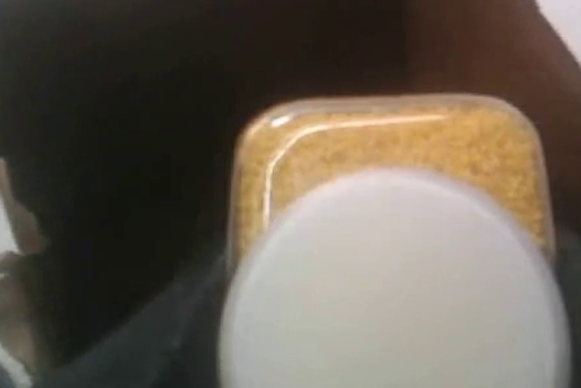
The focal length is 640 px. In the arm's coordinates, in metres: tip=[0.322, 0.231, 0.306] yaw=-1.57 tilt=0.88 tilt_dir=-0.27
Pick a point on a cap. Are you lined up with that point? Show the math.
Cap: at (393, 311)
Going straight down, the gripper lands at: (386, 288)
Gap right in the picture ≈ -0.016 m
Gap up in the picture ≈ -0.012 m
Picture right, in the arm's axes = (cos(yaw), sin(yaw)) = (cos(-1.57), sin(-1.57)) = (0.001, -1.000)
Picture up, in the arm's axes = (-sin(yaw), cos(yaw)) = (1.000, 0.001)
Move = gap right × picture right + gap up × picture up = -0.016 × (0.001, -1.000) + (-0.012) × (1.000, 0.001) = (-0.012, 0.016) m
Goal = tip + move = (0.322, 0.231) + (-0.012, 0.016) = (0.310, 0.247) m
Length of the move = √((-0.012)² + 0.016²) = 0.02000 m
Lined up (within 0.02 m)? 0.02000 ≥ 0.02, so no
